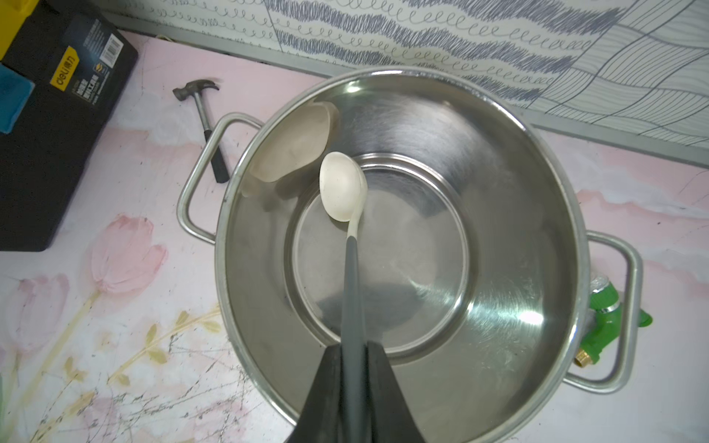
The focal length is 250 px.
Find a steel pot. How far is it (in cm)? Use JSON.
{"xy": [473, 236], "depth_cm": 32.5}
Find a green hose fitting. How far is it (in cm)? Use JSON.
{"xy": [606, 305], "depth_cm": 29.1}
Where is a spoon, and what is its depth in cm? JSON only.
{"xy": [343, 182], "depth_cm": 29.0}
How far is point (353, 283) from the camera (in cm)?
12.3
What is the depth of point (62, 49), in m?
0.318
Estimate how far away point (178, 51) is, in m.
0.418
